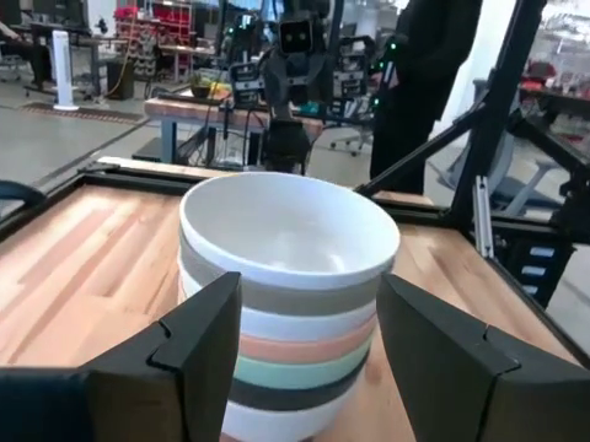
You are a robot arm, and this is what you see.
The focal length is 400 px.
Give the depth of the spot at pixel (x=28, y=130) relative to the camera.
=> 158.0 inches
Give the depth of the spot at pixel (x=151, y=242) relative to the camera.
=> 22.9 inches
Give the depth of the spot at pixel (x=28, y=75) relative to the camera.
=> 202.4 inches
